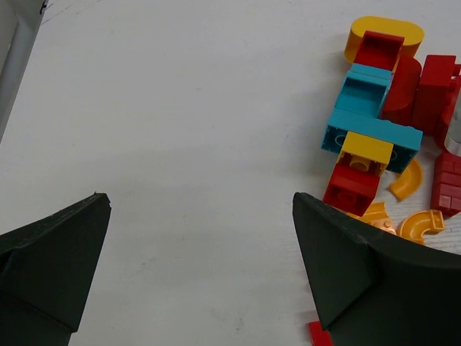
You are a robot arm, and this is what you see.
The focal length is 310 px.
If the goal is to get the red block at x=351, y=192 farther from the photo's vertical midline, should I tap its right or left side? Left
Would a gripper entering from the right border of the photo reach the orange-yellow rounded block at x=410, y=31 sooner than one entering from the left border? Yes
